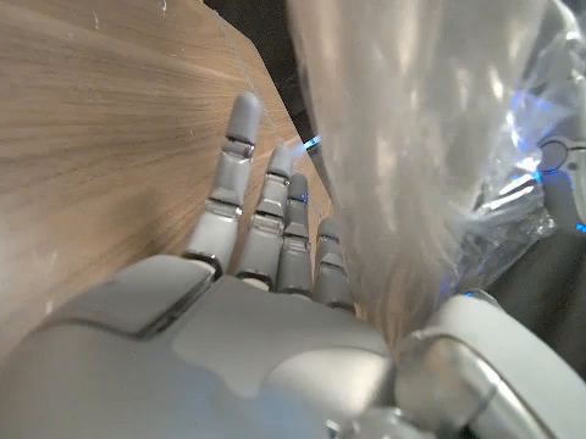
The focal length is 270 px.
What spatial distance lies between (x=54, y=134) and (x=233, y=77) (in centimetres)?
36.7

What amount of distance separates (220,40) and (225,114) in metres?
0.208

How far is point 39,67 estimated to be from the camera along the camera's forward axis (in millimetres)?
151

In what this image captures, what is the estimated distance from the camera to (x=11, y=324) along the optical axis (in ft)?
0.318

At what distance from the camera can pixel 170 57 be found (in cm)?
28.5

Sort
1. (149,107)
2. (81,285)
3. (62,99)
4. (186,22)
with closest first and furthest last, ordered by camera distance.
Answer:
(81,285) → (62,99) → (149,107) → (186,22)

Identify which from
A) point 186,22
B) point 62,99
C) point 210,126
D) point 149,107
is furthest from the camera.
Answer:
point 186,22

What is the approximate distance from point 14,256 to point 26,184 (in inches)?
1.16

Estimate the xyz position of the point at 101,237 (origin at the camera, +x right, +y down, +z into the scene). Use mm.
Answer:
(-86, 8, 137)

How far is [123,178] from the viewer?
0.164 metres

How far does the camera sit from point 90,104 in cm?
16.9

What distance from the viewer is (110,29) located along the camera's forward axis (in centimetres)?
21.7

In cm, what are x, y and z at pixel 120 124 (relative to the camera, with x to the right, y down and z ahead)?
(-10.3, -5.2, 18.1)

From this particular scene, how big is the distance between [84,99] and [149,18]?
164 millimetres

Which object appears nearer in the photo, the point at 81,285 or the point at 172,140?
the point at 81,285

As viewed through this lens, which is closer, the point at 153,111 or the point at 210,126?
the point at 153,111

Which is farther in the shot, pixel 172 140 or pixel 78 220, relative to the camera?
pixel 172 140

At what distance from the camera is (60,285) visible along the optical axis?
11.3cm

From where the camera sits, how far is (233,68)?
0.486 meters

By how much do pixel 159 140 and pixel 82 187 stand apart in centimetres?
7.7

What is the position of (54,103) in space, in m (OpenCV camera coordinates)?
(-0.113, -0.051, 0.149)

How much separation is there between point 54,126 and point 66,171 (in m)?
0.022

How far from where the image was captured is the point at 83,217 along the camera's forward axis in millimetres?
134
